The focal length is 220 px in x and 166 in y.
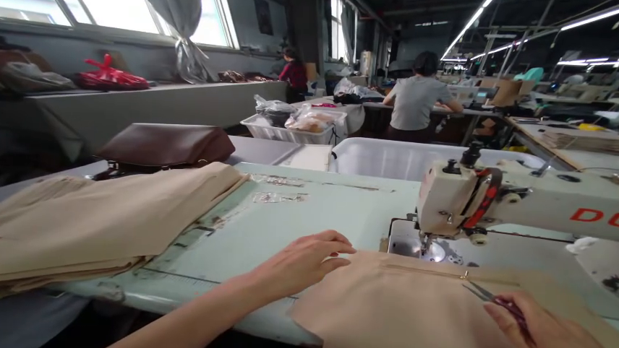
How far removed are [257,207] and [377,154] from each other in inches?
37.74

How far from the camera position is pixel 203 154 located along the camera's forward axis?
0.796 m

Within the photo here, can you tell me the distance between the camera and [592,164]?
0.740m

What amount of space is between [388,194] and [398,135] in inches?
55.99

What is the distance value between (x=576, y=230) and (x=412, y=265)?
0.712 feet

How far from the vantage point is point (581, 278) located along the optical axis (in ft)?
0.847

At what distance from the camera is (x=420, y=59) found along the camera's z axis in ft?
5.002

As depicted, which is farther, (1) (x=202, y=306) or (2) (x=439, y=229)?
(2) (x=439, y=229)

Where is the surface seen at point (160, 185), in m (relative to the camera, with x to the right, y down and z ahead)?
(-0.316, 0.037, 0.558)

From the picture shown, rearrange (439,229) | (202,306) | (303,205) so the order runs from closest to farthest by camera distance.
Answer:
1. (202,306)
2. (439,229)
3. (303,205)

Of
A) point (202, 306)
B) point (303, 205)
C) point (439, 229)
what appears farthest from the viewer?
point (303, 205)

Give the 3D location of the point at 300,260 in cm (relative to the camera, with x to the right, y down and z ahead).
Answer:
(-1.0, 12.4, 23.2)

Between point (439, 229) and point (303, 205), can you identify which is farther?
point (303, 205)

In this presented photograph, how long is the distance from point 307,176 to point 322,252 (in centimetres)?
43.6

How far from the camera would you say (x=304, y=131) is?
4.910 feet

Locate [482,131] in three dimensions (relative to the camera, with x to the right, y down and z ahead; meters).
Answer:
(2.575, -0.867, 3.048)

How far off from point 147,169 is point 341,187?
2.029 ft

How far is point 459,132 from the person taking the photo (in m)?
2.128

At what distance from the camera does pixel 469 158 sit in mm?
242

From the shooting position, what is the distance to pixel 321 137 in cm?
154.9

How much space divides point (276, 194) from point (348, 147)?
0.763m

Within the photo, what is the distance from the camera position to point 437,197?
241 millimetres
